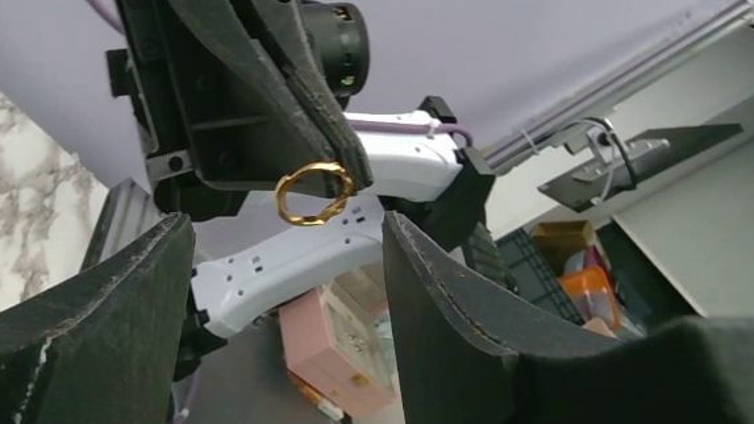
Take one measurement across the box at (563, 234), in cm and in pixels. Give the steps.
True span: about 24.9 cm
Opposite edges: (542, 255), (577, 221)
Apparent span = sqrt((577 - 542)^2 + (255 - 221)^2) = 49 px
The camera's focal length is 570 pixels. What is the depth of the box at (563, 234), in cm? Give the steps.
Depth = focal length * true span / apparent span = 570 * 24.9 / 49 = 289.7 cm
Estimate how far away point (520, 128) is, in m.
0.84
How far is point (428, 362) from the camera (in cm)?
9.1
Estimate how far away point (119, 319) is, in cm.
9.0
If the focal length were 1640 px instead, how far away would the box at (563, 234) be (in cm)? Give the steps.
Depth = focal length * true span / apparent span = 1640 * 24.9 / 49 = 833.4 cm
